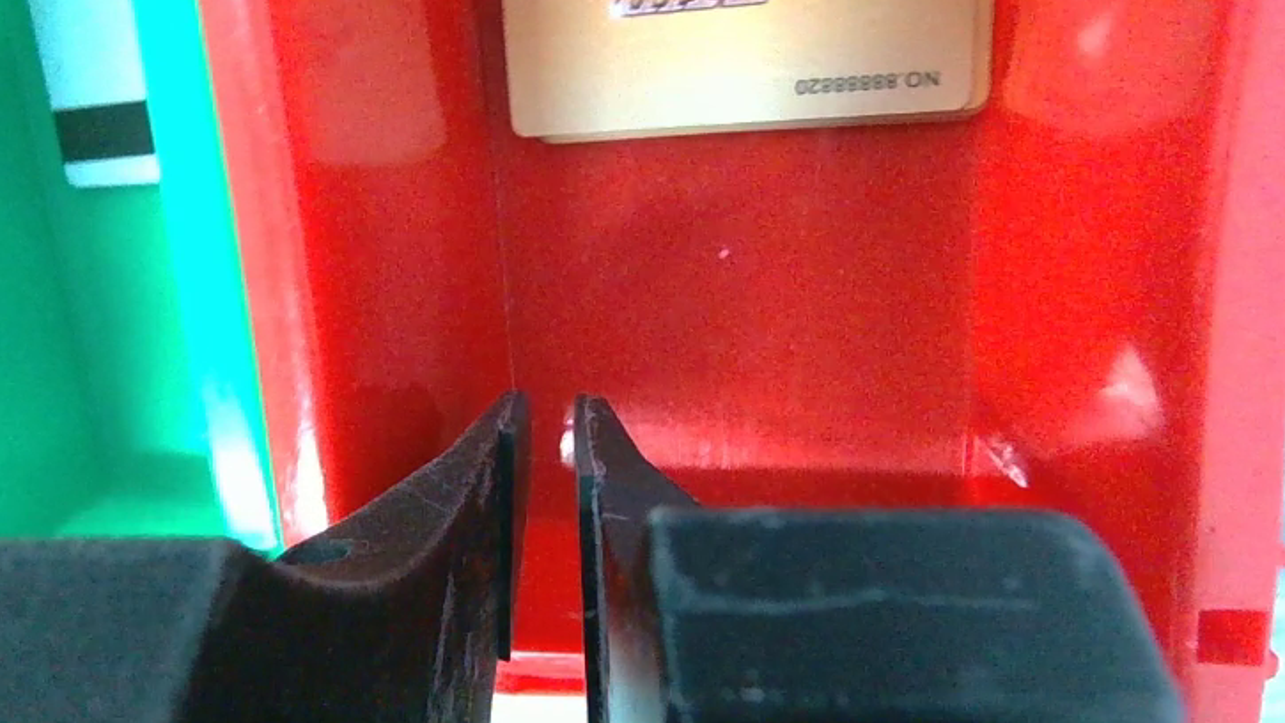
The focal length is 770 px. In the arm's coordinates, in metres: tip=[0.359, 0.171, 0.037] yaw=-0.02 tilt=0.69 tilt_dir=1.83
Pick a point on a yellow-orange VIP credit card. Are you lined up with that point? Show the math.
Yellow-orange VIP credit card: at (715, 11)
Going straight down, the gripper lands at: (585, 372)
Offset right in the image ≈ 0.027 m
Offset up in the image ≈ 0.076 m
Image right, in the arm's axes = (cos(yaw), sin(yaw)) = (cos(-0.02), sin(-0.02)) = (1.000, -0.020)
Image up, in the arm's axes = (-sin(yaw), cos(yaw)) = (0.020, 1.000)
Move = offset right × image right + offset up × image up = 0.027 × (1.000, -0.020) + 0.076 × (0.020, 1.000) = (0.029, 0.075) m
Goal = tip + move = (0.359, 0.171) + (0.029, 0.075) = (0.388, 0.246) m
Distance to move = √(0.029² + 0.075²) = 0.080 m
Lined up (within 0.02 m)? 0.080 ≥ 0.02, so no
